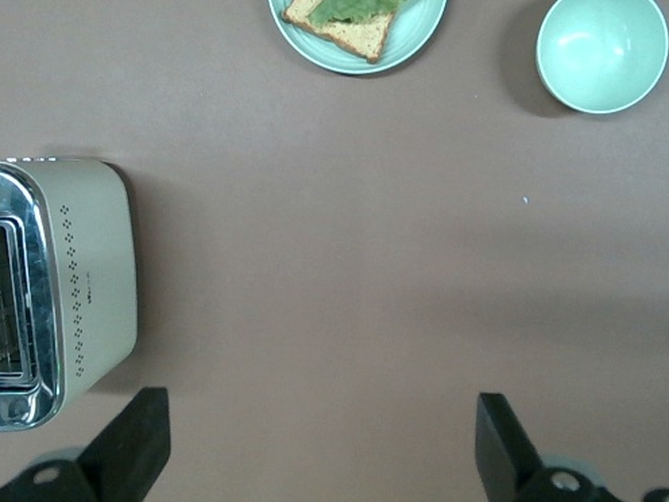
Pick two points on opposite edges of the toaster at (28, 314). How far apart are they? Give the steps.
True size ≈ 25.5 cm
Opposite edges: (28, 158), (28, 428)
Size in the image = 428 - 158 = 270 px
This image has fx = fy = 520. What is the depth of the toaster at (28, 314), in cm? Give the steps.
Distance from the camera = focal length * true size / size in the image = 520 * 25.5 / 270 = 49.1 cm
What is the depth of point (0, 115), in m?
0.617
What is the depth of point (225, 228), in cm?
62.6
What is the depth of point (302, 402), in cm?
65.0
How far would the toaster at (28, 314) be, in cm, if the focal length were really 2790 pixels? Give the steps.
Distance from the camera = focal length * true size / size in the image = 2790 * 25.5 / 270 = 263.5 cm
